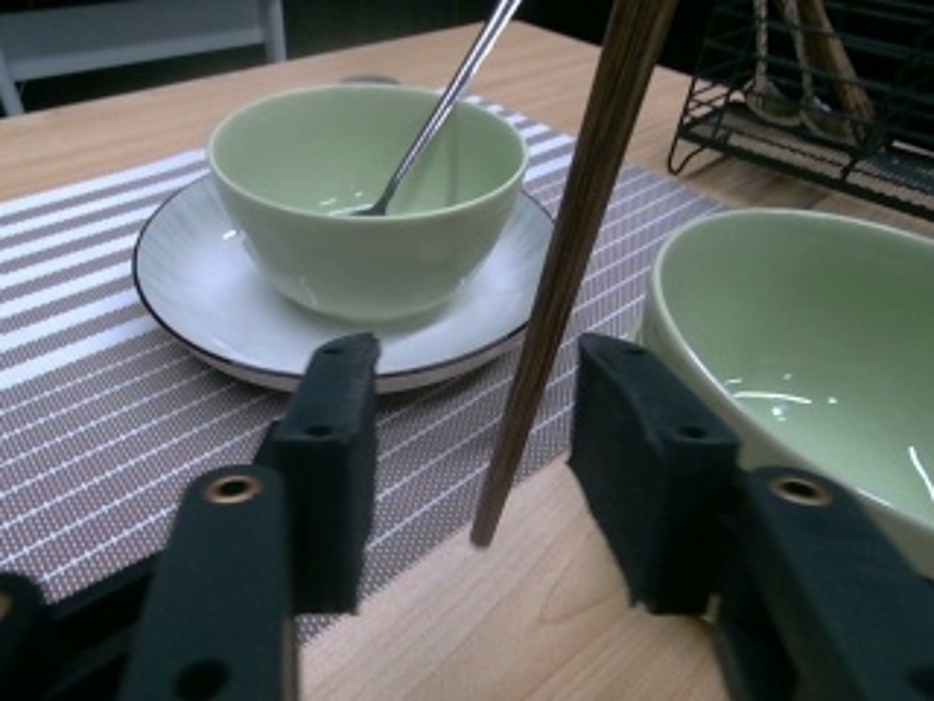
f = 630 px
Where would you grab the striped placemat @ (13, 416), its right or left side, to pull it in toward the middle of the image? right
The green bowl @ (307, 150) would end up on which side, right or left, if the picture were turned through 360°? left
